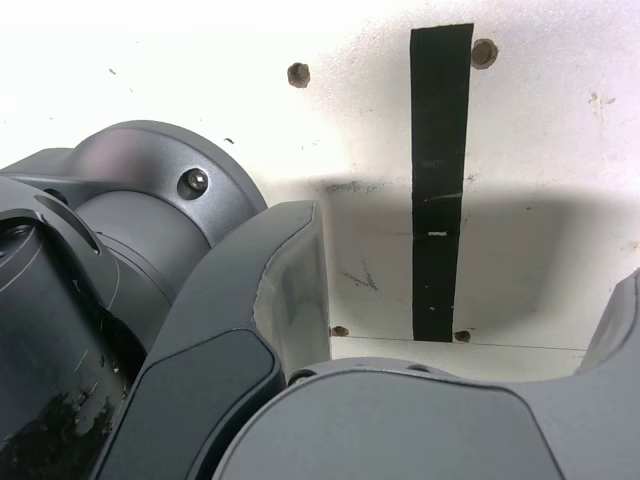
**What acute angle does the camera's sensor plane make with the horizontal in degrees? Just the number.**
36

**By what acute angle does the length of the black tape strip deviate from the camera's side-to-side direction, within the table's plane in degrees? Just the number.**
82

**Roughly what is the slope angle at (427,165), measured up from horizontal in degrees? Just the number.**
1

